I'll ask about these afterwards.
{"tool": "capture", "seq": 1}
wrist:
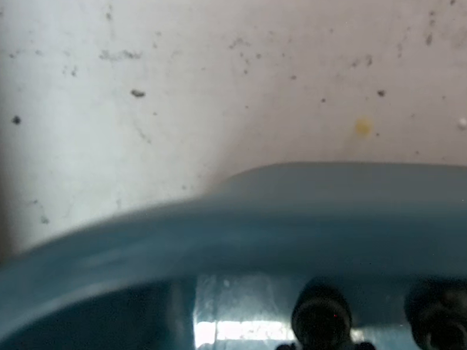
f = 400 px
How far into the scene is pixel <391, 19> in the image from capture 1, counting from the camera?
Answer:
86 mm
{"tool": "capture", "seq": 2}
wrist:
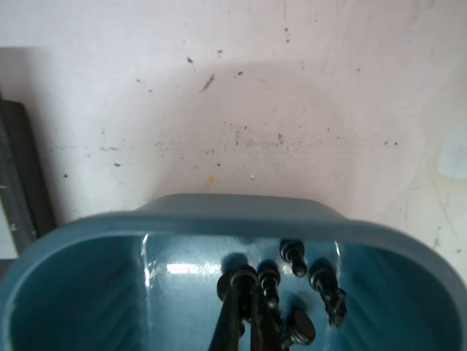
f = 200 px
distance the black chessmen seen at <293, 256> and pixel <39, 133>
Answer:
162 mm
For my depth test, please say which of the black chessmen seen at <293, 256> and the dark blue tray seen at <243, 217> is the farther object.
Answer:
The black chessmen
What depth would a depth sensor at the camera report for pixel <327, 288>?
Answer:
110 mm
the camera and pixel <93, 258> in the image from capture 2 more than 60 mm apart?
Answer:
Yes
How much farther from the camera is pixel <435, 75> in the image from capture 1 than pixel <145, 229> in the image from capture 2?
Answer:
30 mm
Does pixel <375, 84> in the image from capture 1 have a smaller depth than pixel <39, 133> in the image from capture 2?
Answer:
Yes
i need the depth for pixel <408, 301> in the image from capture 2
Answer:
76 mm
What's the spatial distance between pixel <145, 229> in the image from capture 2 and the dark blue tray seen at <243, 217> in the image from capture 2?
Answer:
28 mm
